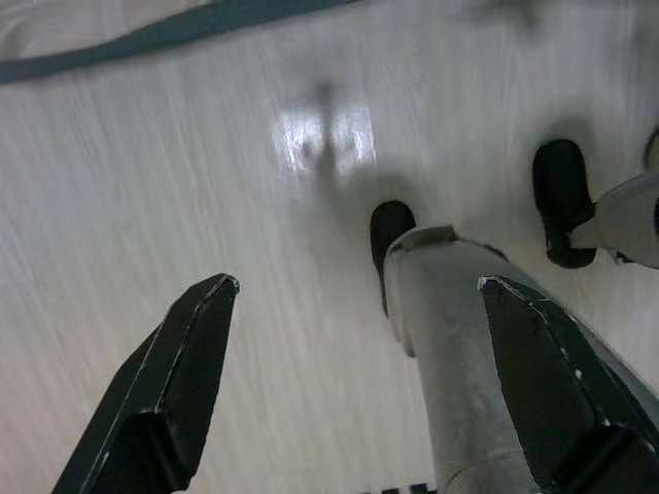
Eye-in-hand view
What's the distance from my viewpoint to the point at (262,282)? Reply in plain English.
Along the camera's viewing axis, the point at (262,282) is 65.8cm out.
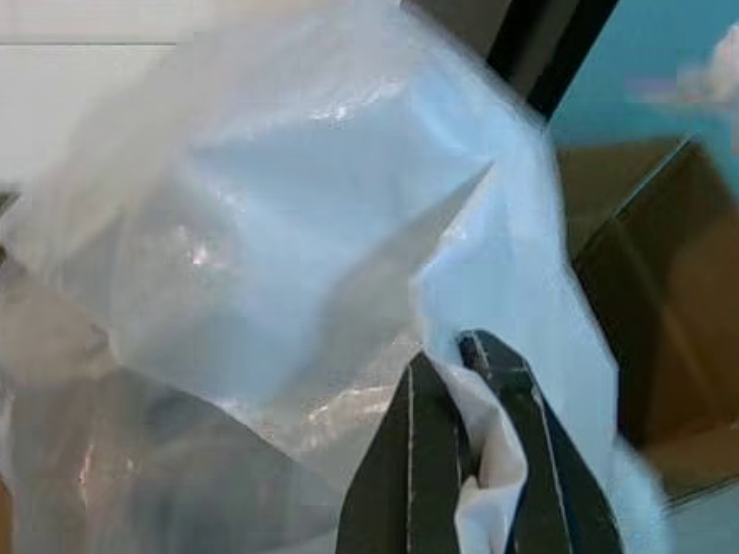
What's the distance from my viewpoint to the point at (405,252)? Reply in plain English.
Along the camera's viewing axis, the point at (405,252) is 12.7cm out.
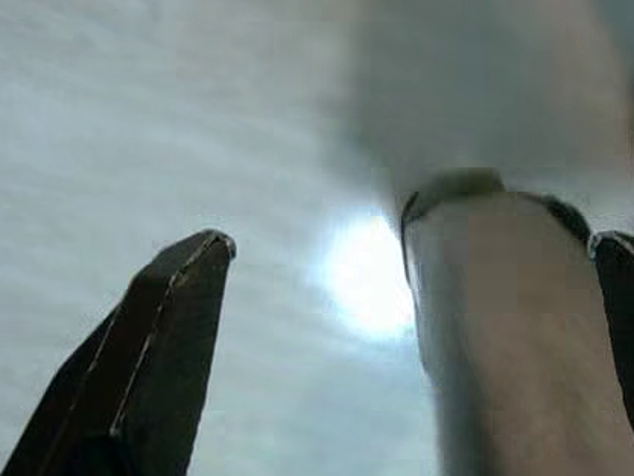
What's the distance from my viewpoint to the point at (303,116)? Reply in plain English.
Along the camera's viewing axis, the point at (303,116) is 55.9cm out.
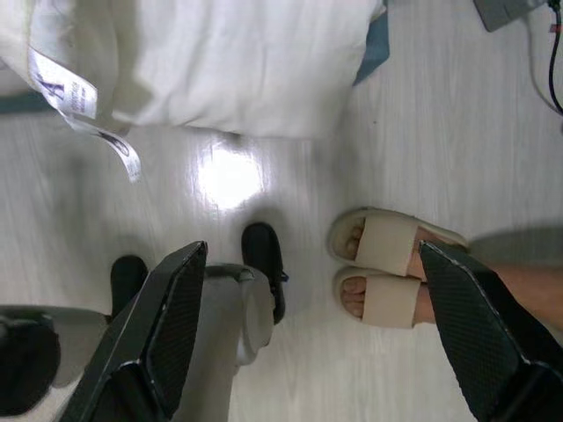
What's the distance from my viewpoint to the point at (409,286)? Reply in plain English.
Along the camera's viewing axis, the point at (409,286) is 59.0cm out.
